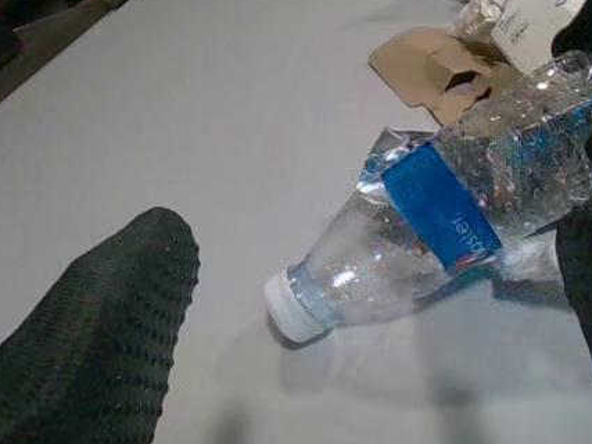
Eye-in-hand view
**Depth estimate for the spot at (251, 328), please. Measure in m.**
0.254

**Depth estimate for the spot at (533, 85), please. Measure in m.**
0.183

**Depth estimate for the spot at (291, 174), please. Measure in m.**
0.327

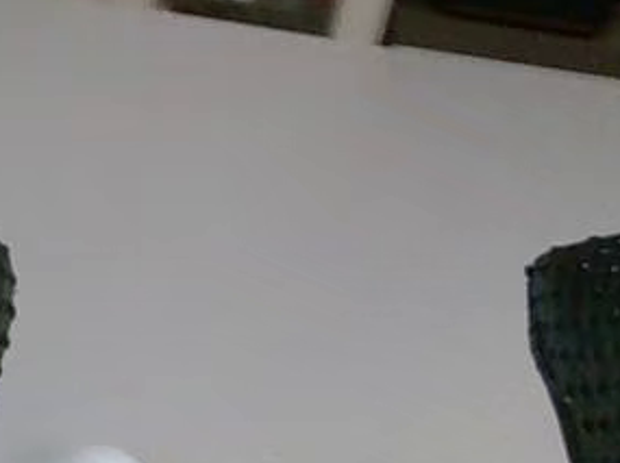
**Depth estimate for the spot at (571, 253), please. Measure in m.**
0.100

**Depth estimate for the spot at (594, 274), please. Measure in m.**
0.095

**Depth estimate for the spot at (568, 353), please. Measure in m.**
0.099

